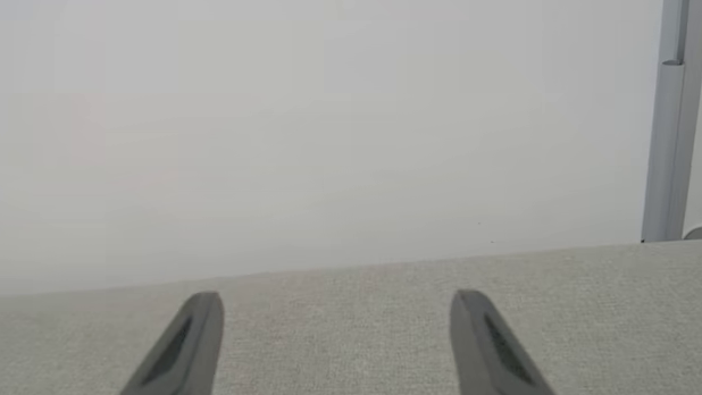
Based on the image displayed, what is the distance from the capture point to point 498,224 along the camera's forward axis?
616 millimetres

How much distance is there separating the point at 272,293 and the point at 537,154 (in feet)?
1.06

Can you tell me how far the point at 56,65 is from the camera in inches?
21.79

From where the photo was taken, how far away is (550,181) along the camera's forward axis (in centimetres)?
59.5

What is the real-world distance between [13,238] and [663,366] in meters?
0.65

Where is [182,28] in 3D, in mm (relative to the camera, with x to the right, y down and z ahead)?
(-164, -164, 540)

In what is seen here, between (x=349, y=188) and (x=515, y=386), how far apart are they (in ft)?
1.72

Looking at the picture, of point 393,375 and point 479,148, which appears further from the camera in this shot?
point 479,148

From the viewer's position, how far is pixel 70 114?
0.57 metres

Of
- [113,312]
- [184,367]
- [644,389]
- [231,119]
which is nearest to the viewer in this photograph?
[184,367]

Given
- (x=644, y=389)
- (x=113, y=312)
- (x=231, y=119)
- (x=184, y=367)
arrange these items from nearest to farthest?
(x=184, y=367) → (x=644, y=389) → (x=113, y=312) → (x=231, y=119)

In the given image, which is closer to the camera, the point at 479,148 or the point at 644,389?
the point at 644,389

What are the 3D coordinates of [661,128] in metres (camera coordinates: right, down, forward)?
(0.310, -0.068, 0.573)

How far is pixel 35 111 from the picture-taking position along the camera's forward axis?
1.879ft

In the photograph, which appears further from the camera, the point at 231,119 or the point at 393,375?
the point at 231,119

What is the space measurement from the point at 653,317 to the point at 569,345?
6.0cm

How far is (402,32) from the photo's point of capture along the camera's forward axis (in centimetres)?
54.0

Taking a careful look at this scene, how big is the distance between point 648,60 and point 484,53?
0.510ft

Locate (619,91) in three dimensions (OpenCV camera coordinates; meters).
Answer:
(0.261, -0.103, 0.558)

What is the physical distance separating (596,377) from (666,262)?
149 millimetres

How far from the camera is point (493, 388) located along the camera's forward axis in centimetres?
8.2

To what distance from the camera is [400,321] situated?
36.2cm

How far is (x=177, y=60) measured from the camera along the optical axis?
1.811 ft
